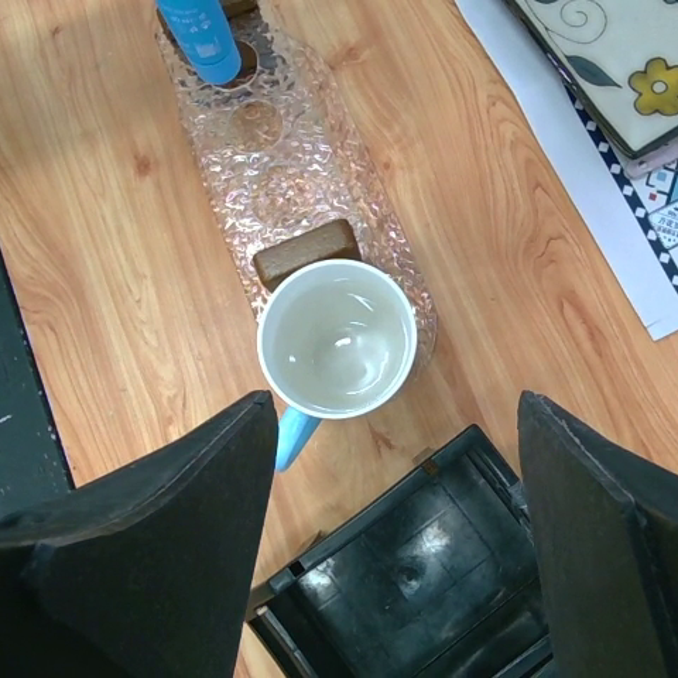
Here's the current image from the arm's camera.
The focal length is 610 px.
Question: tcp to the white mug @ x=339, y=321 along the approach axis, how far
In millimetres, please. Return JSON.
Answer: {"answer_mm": 155}

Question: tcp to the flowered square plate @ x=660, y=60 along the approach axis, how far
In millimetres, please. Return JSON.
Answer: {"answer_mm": 351}

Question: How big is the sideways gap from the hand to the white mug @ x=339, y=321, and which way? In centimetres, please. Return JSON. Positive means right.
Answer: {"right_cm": -2.9}

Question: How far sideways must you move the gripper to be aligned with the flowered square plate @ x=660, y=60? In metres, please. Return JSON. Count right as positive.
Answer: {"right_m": 0.194}

